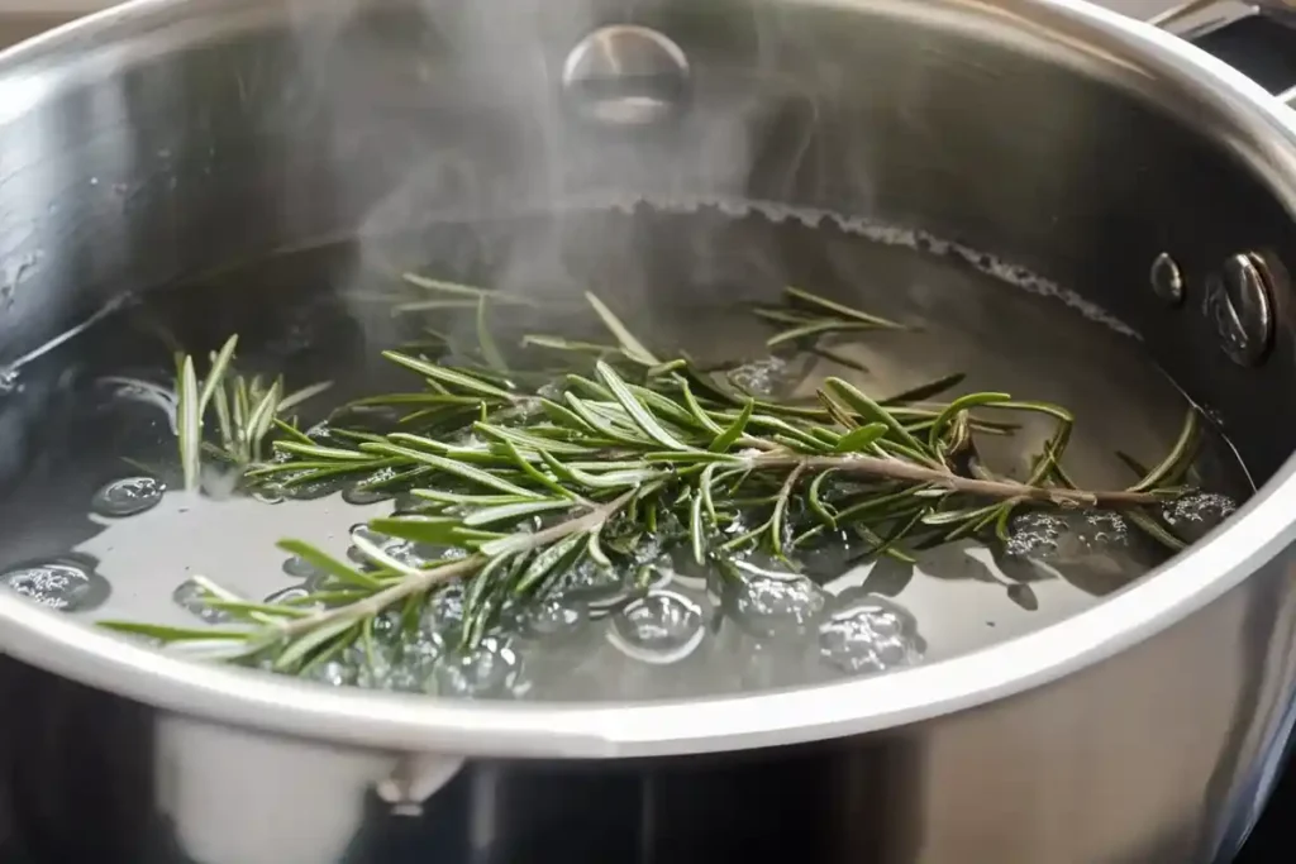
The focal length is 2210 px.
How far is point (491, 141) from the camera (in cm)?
39.9
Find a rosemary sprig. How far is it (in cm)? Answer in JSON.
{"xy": [610, 475], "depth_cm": 29.7}
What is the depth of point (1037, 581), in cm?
30.8
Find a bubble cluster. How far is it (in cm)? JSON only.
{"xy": [870, 635], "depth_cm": 29.7}
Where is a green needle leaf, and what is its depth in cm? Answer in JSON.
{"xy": [328, 563], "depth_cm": 26.9}
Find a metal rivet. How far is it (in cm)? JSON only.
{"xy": [627, 75], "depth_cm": 39.6}
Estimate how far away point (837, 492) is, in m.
0.31
